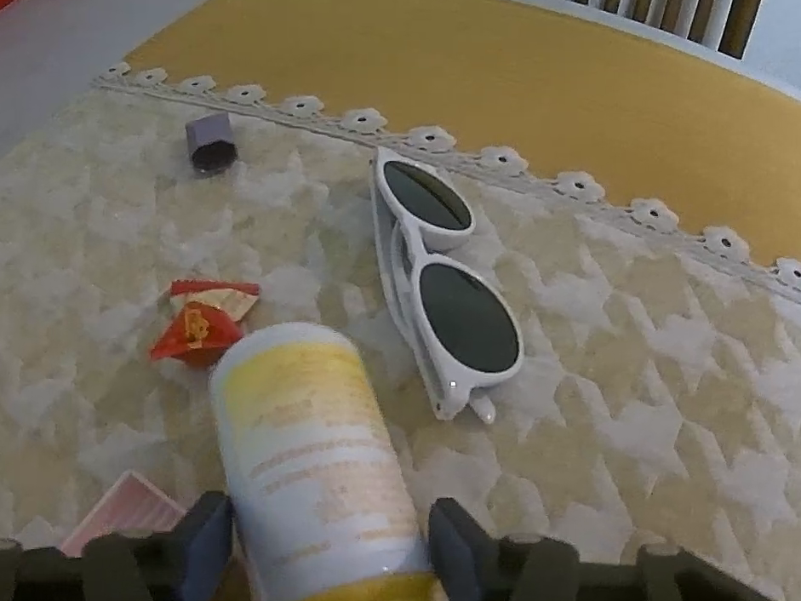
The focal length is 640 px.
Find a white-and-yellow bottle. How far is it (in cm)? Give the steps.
Location: (318, 453)
Edges: (237, 531), (409, 492)
Size in the image = √((409 − 237)² + (531 − 492)²) = 176 px
Real size ≈ 3.8 cm
Depth = focal length × real size ÷ size in the image = 640 × 3.8 ÷ 176 = 13.8 cm
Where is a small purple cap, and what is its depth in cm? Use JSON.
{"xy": [210, 145], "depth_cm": 26.1}
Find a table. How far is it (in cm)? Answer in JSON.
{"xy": [517, 60], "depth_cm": 30.7}
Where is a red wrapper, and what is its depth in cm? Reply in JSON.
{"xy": [202, 323], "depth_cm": 19.7}
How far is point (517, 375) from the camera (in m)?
0.202
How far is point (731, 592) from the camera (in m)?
0.071
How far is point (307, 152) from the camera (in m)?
0.274
